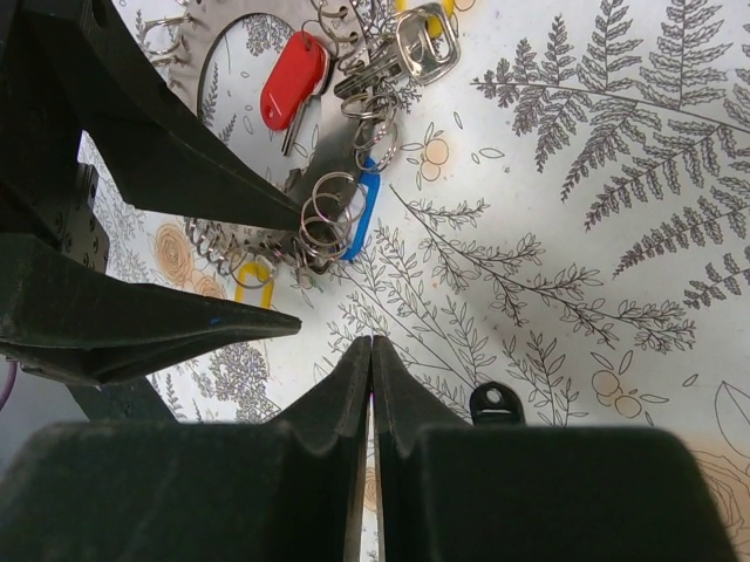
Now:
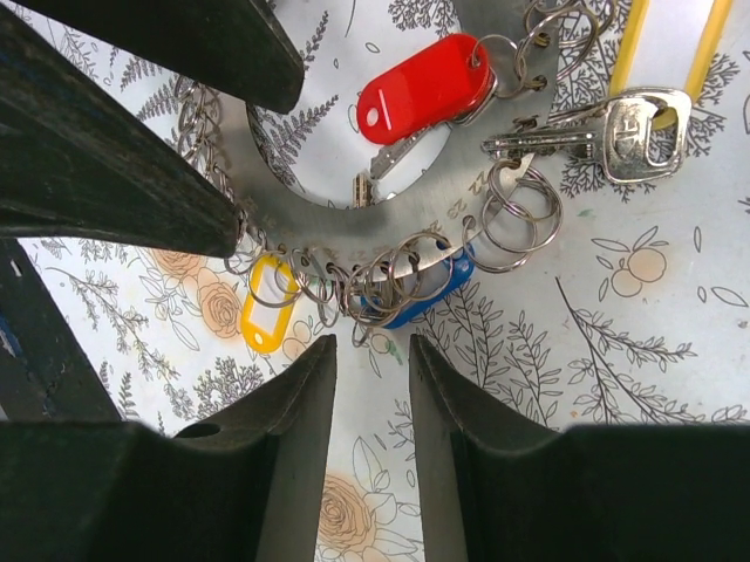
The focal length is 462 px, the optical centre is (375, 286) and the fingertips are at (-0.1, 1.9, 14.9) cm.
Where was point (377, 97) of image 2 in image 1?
[270, 99]
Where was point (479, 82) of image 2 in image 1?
[317, 59]
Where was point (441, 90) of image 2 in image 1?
[299, 77]
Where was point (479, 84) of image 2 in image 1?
[318, 60]
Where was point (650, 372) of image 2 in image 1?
[468, 231]
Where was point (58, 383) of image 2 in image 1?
[131, 403]
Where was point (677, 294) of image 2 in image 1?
[462, 165]
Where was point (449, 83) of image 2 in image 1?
[302, 70]
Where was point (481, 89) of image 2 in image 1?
[320, 63]
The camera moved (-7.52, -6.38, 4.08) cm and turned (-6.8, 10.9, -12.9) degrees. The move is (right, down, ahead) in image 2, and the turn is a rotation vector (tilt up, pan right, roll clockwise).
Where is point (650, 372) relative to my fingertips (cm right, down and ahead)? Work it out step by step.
Same point in image 1: (468, 231)
Lens distortion: small
Without the rotation = (468, 231) rotated by (6.8, -10.9, 12.9) degrees = (396, 189)
Disparity in x = 396 − 650 = -254 px
Pixels from centre = 396 − 375 = 21 px
Depth = (focal length × move right − pixels from centre × move ahead) ÷ disparity = (462 × (-7.52) − 21 × 4.08) ÷ (-254) = (-3474.24 − 85.68) ÷ (-254) = -3559.92 ÷ (-254) = 14.0 cm
Right of the camera ≈ 8.5 cm
Down from the camera ≈ 2.7 cm
From the fingertips = (right, down, depth) − fingertips = (8.5, 2.7, 14.0) − (-0.1, 1.9, 14.9) = (8.6, 0.8, -0.9) cm
Would the fingertips close on that exact spot? no
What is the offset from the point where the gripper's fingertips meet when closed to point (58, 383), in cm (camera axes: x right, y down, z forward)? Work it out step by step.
Same point in image 1: (131, 403)
Lens distortion: small
Without the rotation = (131, 403) rotated by (6.8, -10.9, 12.9) degrees = (-7, 284)
Disparity in y = 284 − 383 = -99 px
Pixels from centre = 284 − 286 = -2 px
Depth = (focal length × move down − pixels from centre × move ahead) ÷ disparity = (462 × (-6.38) − (-2) × 4.08) ÷ (-99) = (-2947.56 − (-8.16)) ÷ (-99) = -2939.4 ÷ (-99) = 29.7 cm
Right of the camera ≈ -20.7 cm
Down from the camera ≈ 6.4 cm
From the fingertips = (right, down, depth) − fingertips = (-20.7, 6.4, 29.7) − (-0.1, 1.9, 14.9) = (-20.6, 4.5, 14.8) cm
Would the fingertips close on that exact spot? no
